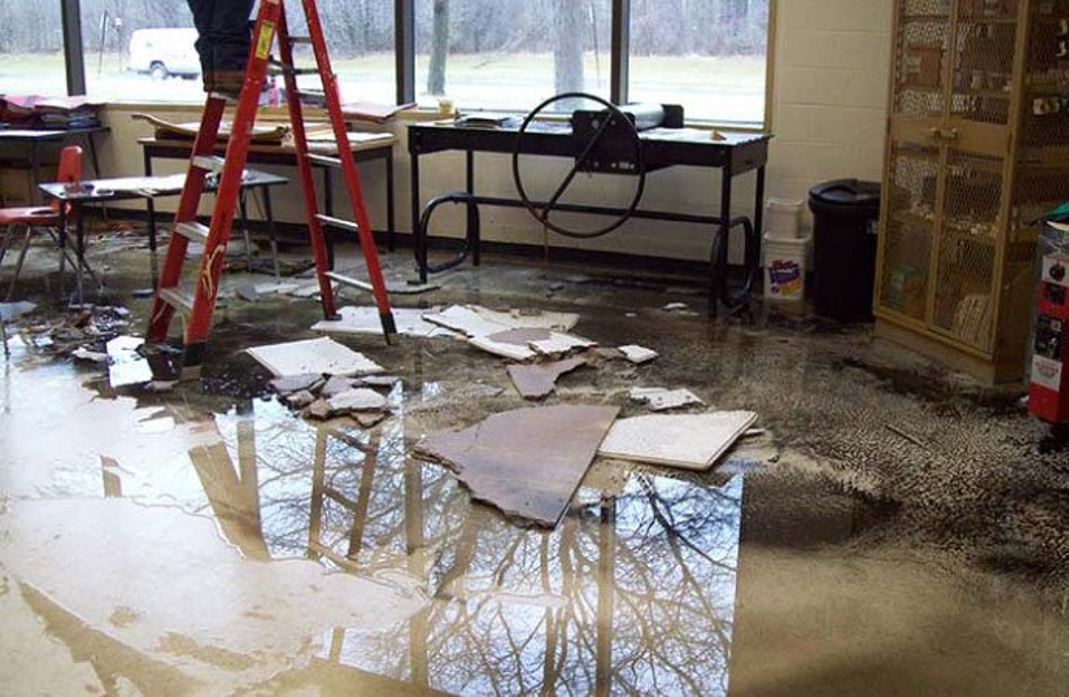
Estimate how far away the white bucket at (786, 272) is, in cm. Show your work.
Edge pixels: (786, 237), (786, 301)
Physical size ≈ 33.4 cm
Apparent size = 301 − 237 = 64 px
Focal length ≈ 1170 px
Depth = focal length × physical size ÷ apparent size = 1170 × 33.4 ÷ 64 = 610.6 cm
